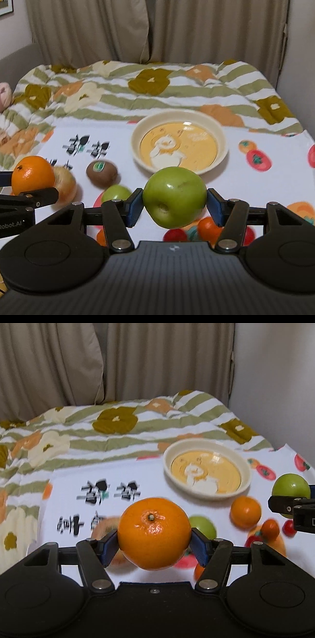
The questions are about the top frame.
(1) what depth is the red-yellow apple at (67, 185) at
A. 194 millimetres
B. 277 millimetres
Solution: B. 277 millimetres
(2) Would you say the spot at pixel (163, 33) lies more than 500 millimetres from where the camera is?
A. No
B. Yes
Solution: B. Yes
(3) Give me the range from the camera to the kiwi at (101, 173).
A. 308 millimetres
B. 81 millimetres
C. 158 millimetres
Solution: A. 308 millimetres
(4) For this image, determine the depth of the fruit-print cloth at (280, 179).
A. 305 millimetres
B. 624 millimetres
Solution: A. 305 millimetres
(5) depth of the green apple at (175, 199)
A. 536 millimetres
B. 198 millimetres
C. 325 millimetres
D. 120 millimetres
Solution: D. 120 millimetres
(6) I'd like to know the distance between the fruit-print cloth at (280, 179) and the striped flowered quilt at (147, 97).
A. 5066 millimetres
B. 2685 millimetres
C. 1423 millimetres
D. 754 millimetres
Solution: D. 754 millimetres
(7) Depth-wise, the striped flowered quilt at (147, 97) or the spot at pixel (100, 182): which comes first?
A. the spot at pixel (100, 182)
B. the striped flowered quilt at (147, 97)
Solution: A. the spot at pixel (100, 182)
